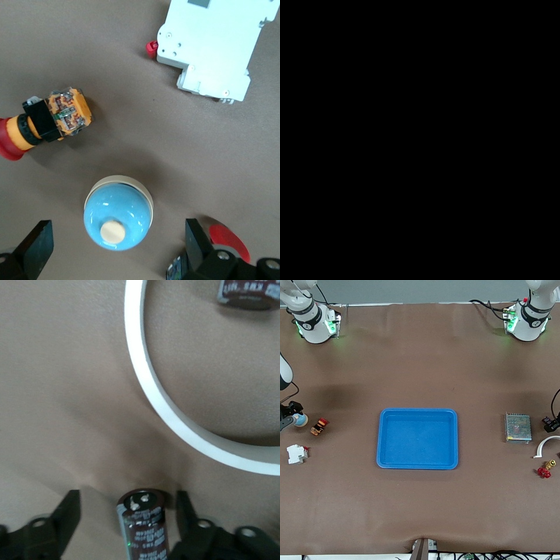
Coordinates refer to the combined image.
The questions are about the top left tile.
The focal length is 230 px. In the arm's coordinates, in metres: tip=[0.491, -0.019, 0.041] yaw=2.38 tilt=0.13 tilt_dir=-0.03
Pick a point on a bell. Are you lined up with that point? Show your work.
Bell: pixel (117, 213)
Where the gripper would land: (121, 212)
Error right in the image ≈ -0.003 m
Error up in the image ≈ -0.001 m
Image right, in the arm's axes = (cos(yaw), sin(yaw)) = (cos(2.38), sin(2.38)) = (-0.724, 0.690)
Image up, in the arm's axes = (-sin(yaw), cos(yaw)) = (-0.690, -0.724)
Move = error right · image right + error up · image up = -0.003 · (-0.724, 0.690) + (-0.001) · (-0.690, -0.724) = (0.003, -0.001) m
New position = tip + move = (0.491, -0.019) + (0.003, -0.001) = (0.494, -0.020) m
Distance to move = √(0.003² + (-0.001)²) = 0.003 m
Lined up (within 0.02 m)? 0.003 < 0.02, so yes
